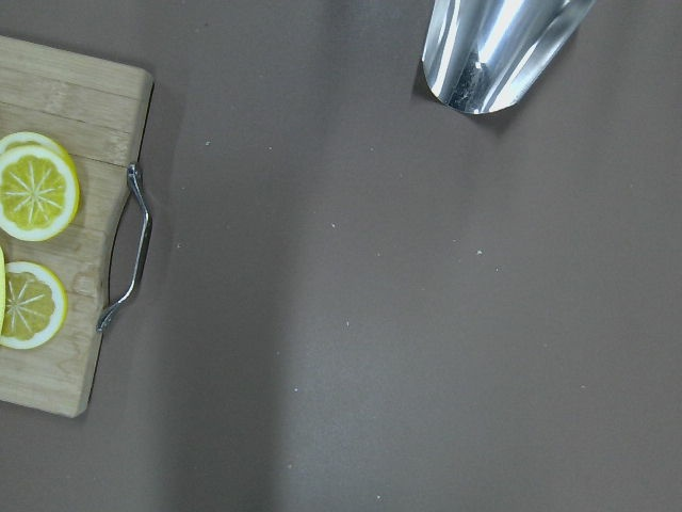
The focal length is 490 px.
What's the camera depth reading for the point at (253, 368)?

351 millimeters

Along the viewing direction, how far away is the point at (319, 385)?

352 millimeters

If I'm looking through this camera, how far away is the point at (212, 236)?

344 millimeters

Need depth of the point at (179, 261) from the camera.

346 millimeters

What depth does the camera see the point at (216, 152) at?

340 millimeters

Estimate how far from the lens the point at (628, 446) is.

353 millimeters

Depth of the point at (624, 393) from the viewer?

350 millimeters

